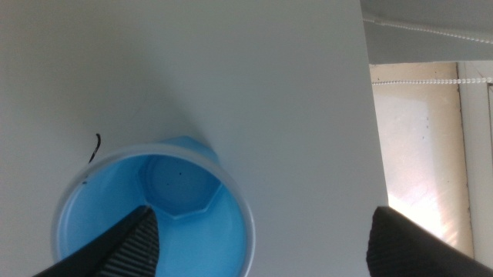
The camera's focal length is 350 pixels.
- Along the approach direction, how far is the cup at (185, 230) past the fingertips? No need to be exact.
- Approximately 61 millimeters.
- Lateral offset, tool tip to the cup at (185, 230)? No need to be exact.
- 39 millimeters to the left.
